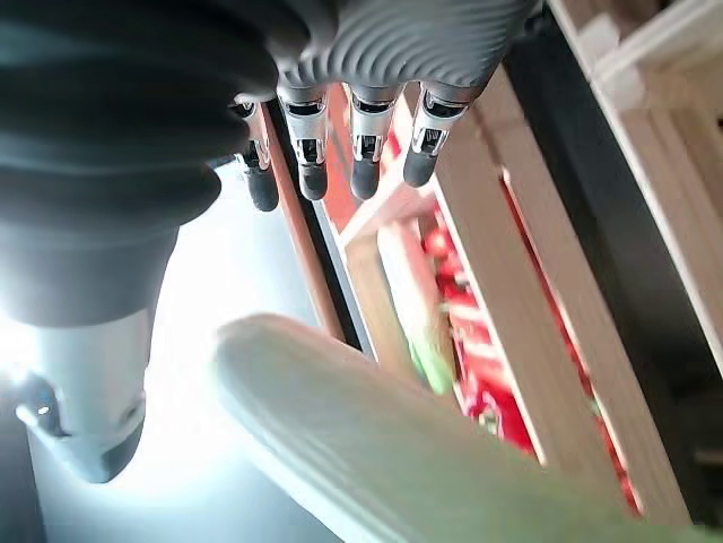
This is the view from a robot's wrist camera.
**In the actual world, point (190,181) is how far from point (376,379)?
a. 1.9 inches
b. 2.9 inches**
b

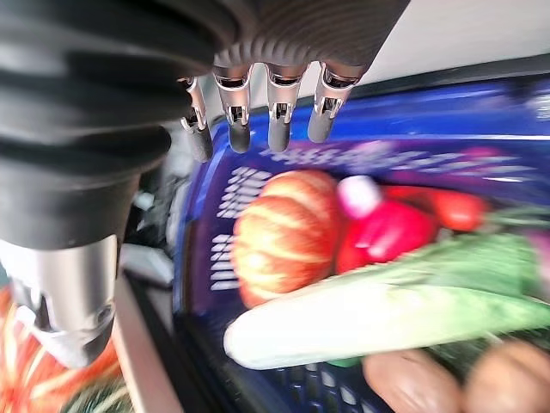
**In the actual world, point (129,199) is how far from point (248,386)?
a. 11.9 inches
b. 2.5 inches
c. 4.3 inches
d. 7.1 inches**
a

